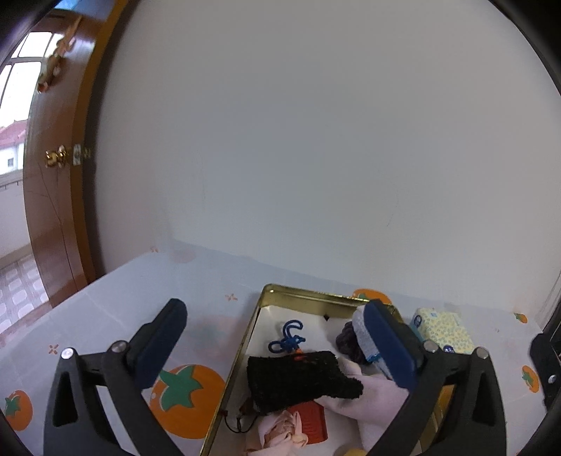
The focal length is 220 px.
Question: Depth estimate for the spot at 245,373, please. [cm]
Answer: 18.6 cm

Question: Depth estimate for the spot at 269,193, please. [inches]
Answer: 15.5 in

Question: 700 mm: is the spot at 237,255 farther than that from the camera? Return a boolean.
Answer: false

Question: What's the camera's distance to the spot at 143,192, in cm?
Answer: 46.8 cm

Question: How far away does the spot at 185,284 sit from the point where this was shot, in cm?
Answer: 32.3 cm

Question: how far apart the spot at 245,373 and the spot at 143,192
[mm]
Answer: 491 mm

